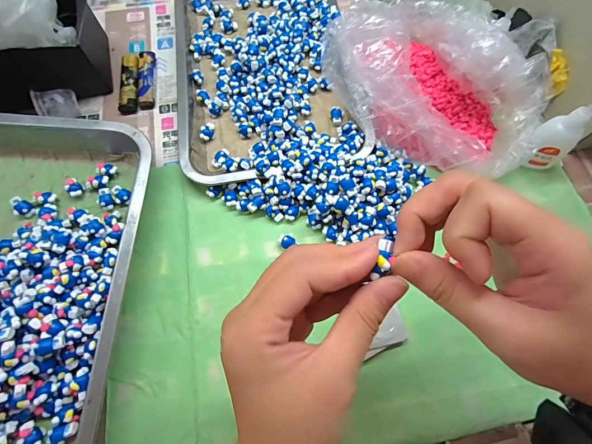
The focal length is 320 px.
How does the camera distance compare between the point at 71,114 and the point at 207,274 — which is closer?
the point at 207,274

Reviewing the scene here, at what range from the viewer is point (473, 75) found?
1.022 feet

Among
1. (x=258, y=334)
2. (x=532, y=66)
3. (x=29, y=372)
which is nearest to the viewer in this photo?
(x=258, y=334)

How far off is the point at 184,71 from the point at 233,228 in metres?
0.204

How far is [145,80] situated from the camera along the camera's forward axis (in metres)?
0.377

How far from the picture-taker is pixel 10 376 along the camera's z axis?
25.0cm

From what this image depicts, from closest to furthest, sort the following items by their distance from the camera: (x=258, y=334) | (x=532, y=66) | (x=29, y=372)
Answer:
(x=258, y=334)
(x=29, y=372)
(x=532, y=66)

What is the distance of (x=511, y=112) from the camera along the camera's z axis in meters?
0.320

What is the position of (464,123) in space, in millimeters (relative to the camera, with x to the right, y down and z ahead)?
(189, -111, 345)

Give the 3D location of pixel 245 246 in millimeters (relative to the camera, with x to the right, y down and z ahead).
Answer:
(-50, 24, 319)

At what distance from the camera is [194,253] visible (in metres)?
0.318

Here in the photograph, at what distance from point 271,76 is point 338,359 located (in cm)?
31.3

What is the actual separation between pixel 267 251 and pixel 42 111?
28.4 cm

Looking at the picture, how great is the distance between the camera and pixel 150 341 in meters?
0.293

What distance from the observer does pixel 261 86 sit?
1.179 feet

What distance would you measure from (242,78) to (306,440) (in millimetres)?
365

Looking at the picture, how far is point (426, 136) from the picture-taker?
314 millimetres

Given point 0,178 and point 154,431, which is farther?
point 0,178

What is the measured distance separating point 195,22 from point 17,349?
40.9cm

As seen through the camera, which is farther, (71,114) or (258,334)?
(71,114)

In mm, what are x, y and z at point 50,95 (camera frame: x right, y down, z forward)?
(-265, -137, 348)

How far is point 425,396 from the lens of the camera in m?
0.270

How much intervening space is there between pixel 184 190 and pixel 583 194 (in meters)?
0.434
